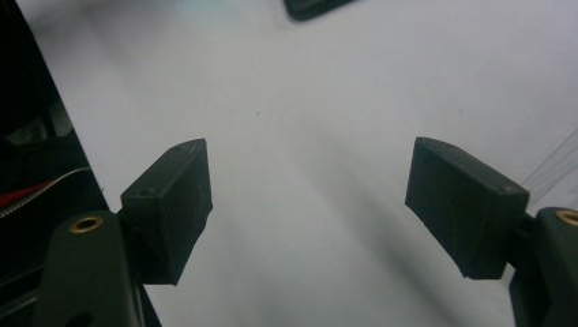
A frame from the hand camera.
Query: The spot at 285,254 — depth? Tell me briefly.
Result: The camera is separated from the spot at 285,254 by 14.8 centimeters.
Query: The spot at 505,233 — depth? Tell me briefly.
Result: The camera is separated from the spot at 505,233 by 6.7 centimeters.
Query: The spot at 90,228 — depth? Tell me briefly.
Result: The camera is separated from the spot at 90,228 by 6.6 centimeters.
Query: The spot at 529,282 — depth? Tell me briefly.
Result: The camera is separated from the spot at 529,282 by 6.1 centimeters.
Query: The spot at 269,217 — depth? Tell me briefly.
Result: The camera is separated from the spot at 269,217 by 15.8 centimeters.
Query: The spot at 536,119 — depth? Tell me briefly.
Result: The camera is separated from the spot at 536,119 by 13.6 centimeters.
